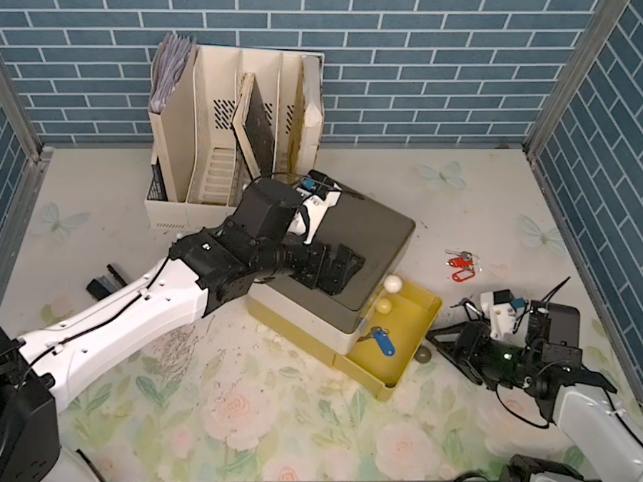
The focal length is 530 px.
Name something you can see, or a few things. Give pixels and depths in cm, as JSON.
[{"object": "red key ring keys", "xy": [464, 260], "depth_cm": 104.6}, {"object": "purple paper folder", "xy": [173, 55], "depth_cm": 96.5}, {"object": "white file organizer rack", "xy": [233, 118], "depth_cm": 99.3}]
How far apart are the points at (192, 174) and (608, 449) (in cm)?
79.0
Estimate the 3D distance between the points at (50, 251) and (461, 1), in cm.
94.1
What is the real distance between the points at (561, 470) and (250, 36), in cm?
86.8
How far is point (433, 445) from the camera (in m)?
0.825
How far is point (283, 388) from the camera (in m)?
0.879
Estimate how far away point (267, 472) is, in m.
0.800
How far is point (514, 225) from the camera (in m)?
1.100
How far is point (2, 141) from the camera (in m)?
1.145
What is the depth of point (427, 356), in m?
0.877
